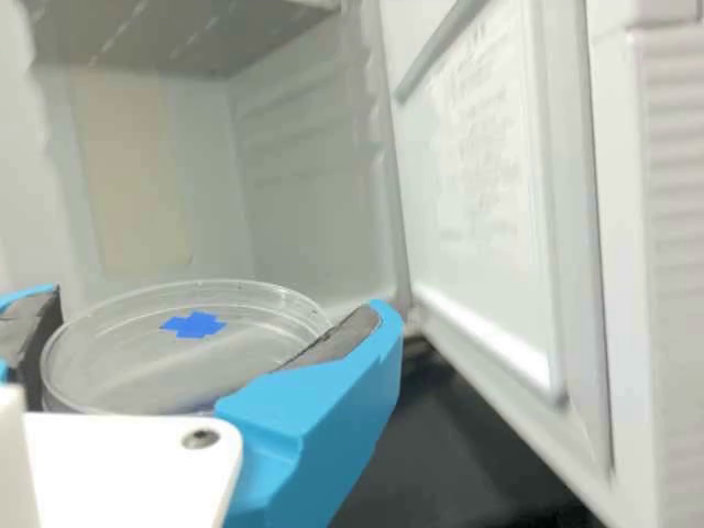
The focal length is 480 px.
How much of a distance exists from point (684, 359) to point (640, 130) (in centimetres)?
6.7

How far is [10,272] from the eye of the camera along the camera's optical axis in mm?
265

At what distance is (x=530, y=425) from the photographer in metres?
0.231

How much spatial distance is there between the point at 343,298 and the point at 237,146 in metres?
0.280

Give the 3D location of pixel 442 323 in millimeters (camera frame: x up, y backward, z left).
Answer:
(-47, -372, -67)

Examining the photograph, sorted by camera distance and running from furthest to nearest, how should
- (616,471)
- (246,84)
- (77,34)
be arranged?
(246,84) > (77,34) > (616,471)

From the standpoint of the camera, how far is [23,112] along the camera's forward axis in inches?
10.39

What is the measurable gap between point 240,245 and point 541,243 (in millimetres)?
509

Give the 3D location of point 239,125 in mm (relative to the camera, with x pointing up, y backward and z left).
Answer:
(176, -612, 149)

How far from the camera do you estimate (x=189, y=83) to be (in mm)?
580

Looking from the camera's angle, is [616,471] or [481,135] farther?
[481,135]

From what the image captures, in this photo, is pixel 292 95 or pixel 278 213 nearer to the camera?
pixel 292 95

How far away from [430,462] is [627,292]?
19.0 cm

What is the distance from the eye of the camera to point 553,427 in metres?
0.207

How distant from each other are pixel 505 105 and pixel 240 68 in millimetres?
439

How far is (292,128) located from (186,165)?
0.500ft

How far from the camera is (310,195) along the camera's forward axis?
1.786ft

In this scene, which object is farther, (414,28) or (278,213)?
(278,213)

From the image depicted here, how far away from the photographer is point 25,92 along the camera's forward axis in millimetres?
264

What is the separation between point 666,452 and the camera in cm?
14.5

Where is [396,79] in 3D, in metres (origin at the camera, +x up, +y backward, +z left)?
(0.147, -0.384, -0.032)

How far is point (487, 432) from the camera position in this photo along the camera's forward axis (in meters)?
0.316

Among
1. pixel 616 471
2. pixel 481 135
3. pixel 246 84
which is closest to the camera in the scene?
pixel 616 471
